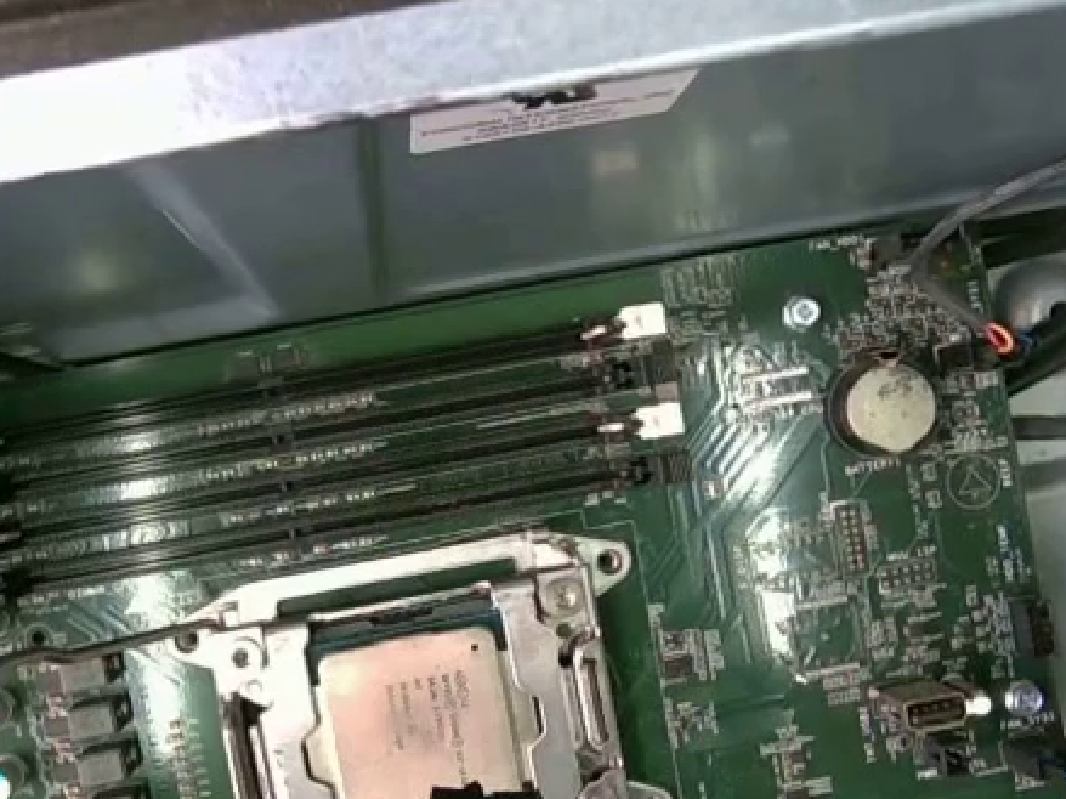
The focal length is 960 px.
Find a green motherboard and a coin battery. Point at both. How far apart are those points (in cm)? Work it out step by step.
Green motherboard: at (800, 591), depth ≈ 21.7 cm
Coin battery: at (877, 399), depth ≈ 21.1 cm
Difference in the image plane ≈ 4.6 cm
Depth difference = 21.7 - 21.1 = 0.6 cm
Total distance = sqrt(difference in the image plane^2 + depth difference^2) = sqrt(4.6^2 + 0.6^2) = 4.6 cm
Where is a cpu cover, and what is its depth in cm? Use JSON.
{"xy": [588, 698], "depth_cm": 20.8}
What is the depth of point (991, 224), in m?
0.231
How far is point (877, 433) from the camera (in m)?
0.211
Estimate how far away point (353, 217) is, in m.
0.132
